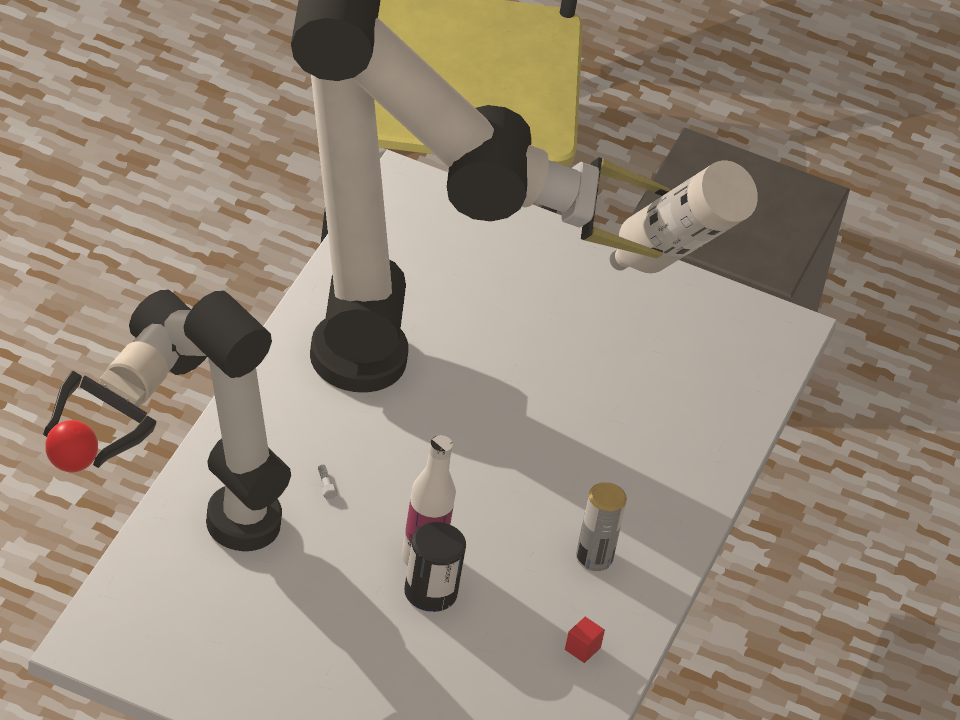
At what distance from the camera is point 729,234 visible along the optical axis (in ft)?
20.264

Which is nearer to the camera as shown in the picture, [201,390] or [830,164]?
[201,390]

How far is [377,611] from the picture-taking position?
477.6cm

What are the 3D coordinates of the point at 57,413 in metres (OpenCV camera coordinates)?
(-0.541, 0.068, 4.466)

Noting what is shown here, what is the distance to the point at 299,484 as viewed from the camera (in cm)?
492.3

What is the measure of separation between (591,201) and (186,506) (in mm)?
707

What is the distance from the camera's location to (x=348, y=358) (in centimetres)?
502.7

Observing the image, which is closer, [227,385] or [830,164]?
[227,385]

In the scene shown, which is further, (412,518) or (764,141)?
(764,141)

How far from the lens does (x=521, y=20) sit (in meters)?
6.317

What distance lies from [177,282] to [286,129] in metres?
0.482

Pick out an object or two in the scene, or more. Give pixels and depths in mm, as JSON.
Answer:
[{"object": "bolt", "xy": [328, 487], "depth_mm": 4900}, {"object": "can", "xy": [435, 566], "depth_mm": 4715}]

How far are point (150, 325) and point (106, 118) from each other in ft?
7.008

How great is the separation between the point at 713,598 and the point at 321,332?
47.48 inches

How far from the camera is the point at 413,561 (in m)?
4.736

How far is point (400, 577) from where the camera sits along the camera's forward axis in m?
4.824

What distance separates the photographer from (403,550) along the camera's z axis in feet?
15.867

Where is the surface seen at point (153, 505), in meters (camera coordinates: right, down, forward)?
(-0.455, 0.203, 4.862)
